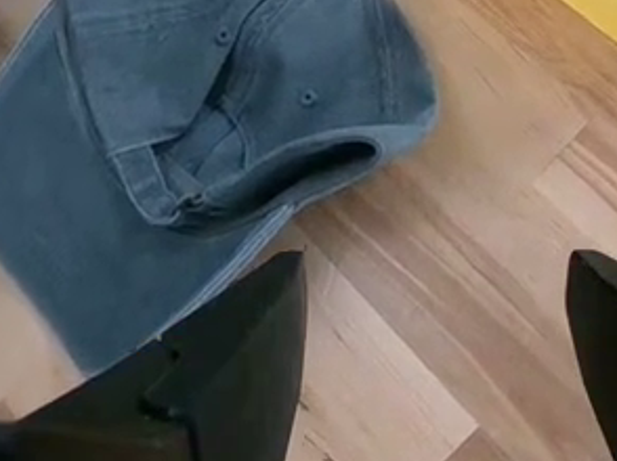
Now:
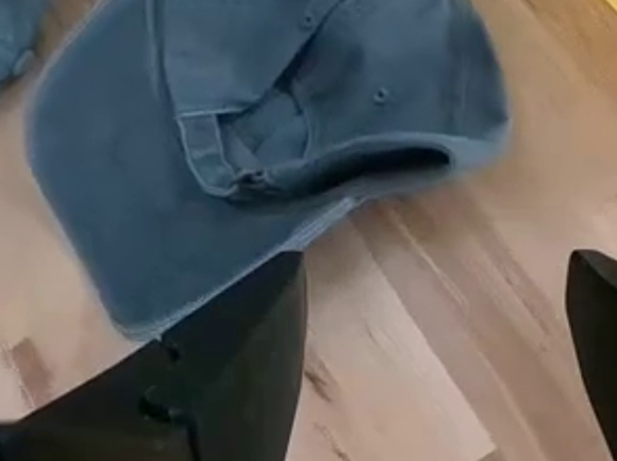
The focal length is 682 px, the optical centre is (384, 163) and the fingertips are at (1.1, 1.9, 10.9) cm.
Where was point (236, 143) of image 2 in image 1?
[175, 169]
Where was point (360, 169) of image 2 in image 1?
[298, 173]
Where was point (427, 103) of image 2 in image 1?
[354, 97]
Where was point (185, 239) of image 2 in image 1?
[138, 274]
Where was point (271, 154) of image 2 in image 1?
[210, 174]
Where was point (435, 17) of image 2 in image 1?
[349, 11]
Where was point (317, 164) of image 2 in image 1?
[252, 176]
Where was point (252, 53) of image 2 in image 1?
[176, 77]
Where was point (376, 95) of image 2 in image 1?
[303, 98]
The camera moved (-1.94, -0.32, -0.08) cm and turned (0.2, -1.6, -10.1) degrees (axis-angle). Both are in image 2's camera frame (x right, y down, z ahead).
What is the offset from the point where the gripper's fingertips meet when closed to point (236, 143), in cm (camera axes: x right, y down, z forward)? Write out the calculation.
Match in image 1: (175, 169)
Lens distortion: small
Corrected for the turn = (175, 169) rotated by (-0.2, 1.6, 10.1) degrees = (198, 137)
Parallax in x = 198 − 236 = -38 px
Pixels from centre = 198 − 384 = -186 px
Depth = (focal length × move right − pixels from centre × move ahead) ÷ parallax = (682 × (-1.94) − (-186) × (-0.08)) ÷ (-38) = (-1323.08 − 14.88) ÷ (-38) = -1337.96 ÷ (-38) = 35.2 cm
Right of the camera = (x − centre x) × depth ÷ focal length = (236 − 384) × 35.2 ÷ 682 = -7.6 cm
Down from the camera = (y − centre y) × depth ÷ focal length = (143 − 163) × 35.2 ÷ 682 = -1.0 cm
From the fingertips = (right, down, depth) − fingertips = (-7.6, -1.0, 35.2) − (1.1, 1.9, 10.9) = (-8.7, -2.9, 24.3) cm
Between the fingers? no
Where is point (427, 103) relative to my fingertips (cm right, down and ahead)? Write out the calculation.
Match in image 1: (354, 97)
Lens distortion: small
Corrected for the turn = (354, 97) rotated by (-0.2, 1.6, 10.1) degrees = (385, 97)
Parallax in x = 385 − 427 = -42 px
Pixels from centre = 385 − 384 = 1 px
Depth = (focal length × move right − pixels from centre × move ahead) ÷ parallax = (682 × (-1.94) − 1 × (-0.08)) ÷ (-42) = (-1323.08 − (-0.08)) ÷ (-42) = -1323 ÷ (-42) = 31.5 cm
Right of the camera = (x − centre x) × depth ÷ focal length = (427 − 384) × 31.5 ÷ 682 = 2.0 cm
Down from the camera = (y − centre y) × depth ÷ focal length = (103 − 163) × 31.5 ÷ 682 = -2.8 cm
From the fingertips = (right, down, depth) − fingertips = (2.0, -2.8, 31.5) − (1.1, 1.9, 10.9) = (0.9, -4.7, 20.6) cm
Between the fingers? no
